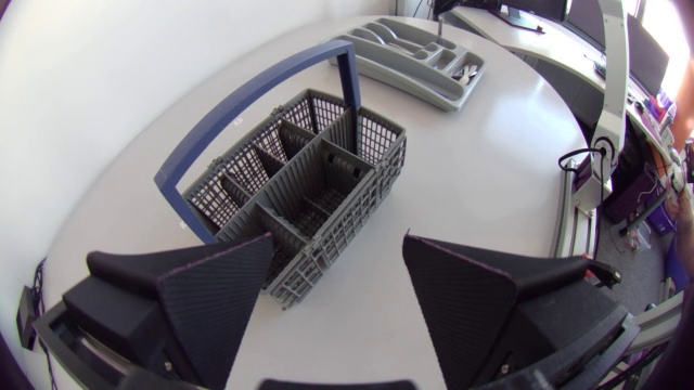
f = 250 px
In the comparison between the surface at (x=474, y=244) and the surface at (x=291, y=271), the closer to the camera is the surface at (x=291, y=271).
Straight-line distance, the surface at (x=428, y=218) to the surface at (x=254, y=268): 28.3 cm.
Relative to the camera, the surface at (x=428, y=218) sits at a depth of 32.2 cm.
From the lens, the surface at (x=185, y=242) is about 32.4 cm away.
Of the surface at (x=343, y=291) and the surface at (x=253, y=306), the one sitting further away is the surface at (x=343, y=291).
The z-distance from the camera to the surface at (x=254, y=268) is 9.0 cm.
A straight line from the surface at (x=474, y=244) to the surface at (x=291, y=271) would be 24.8 cm long.
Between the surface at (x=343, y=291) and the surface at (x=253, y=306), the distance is 21.0 cm.
